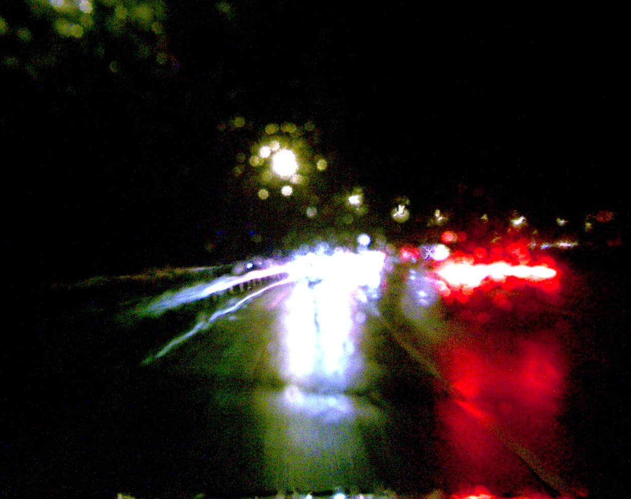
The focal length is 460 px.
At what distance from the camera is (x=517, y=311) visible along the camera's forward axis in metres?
7.05

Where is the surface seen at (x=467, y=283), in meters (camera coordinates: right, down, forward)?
(2.32, 0.53, 7.30)

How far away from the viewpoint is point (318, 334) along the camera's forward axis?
931 centimetres

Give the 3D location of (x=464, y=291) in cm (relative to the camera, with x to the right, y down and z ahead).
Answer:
(231, 65, 742)

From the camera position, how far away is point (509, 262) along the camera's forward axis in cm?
723

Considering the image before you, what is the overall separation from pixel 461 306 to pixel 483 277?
0.54 m

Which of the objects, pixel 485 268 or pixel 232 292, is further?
pixel 232 292

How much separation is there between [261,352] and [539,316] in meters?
4.32

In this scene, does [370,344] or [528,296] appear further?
[370,344]

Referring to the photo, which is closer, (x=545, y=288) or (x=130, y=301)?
(x=545, y=288)

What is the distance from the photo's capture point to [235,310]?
43.9ft

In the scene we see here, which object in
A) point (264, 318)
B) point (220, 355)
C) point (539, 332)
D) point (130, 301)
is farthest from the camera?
point (130, 301)

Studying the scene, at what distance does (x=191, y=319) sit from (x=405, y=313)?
5224 millimetres

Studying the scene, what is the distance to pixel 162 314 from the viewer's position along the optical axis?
886cm

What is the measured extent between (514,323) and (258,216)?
30250mm

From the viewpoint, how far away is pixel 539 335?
7025mm

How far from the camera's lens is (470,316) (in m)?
7.31

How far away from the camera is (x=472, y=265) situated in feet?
25.4

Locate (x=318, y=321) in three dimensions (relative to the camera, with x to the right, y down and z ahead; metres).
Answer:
(0.07, 1.68, 10.86)

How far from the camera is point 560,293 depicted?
7.04 m

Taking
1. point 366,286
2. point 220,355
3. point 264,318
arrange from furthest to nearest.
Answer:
point 366,286 > point 264,318 > point 220,355

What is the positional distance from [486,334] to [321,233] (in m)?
16.6

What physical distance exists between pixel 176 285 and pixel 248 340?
36.0 feet
